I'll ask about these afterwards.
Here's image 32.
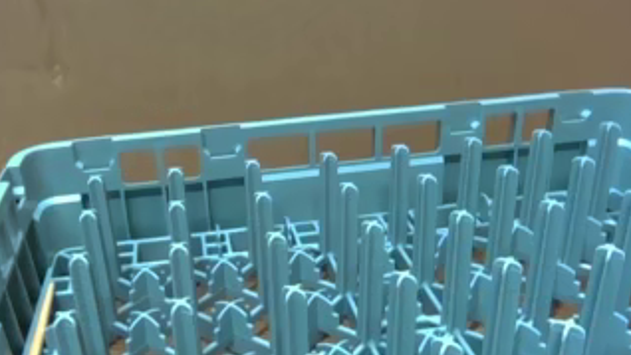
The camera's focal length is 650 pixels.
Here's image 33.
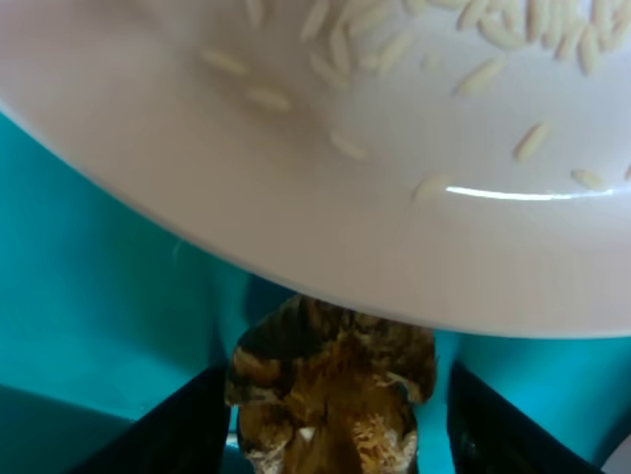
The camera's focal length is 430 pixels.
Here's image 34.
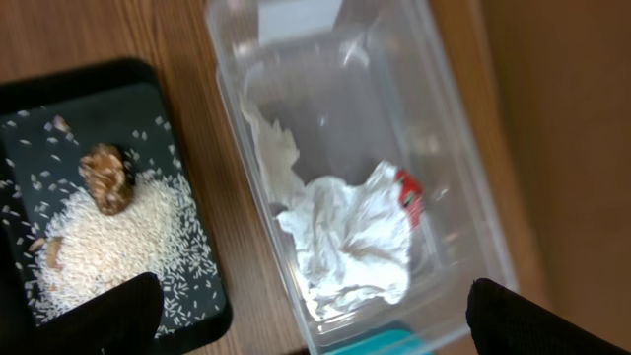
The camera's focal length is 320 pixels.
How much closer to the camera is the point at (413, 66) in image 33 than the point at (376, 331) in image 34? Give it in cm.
29.2
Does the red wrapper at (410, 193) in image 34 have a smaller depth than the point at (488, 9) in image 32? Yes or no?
Yes.
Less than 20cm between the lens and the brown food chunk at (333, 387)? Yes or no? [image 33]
Yes.
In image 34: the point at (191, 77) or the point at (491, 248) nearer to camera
point at (491, 248)
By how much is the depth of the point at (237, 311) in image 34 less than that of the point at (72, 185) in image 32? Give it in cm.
9.0
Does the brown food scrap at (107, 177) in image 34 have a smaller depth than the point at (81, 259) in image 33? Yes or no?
No.
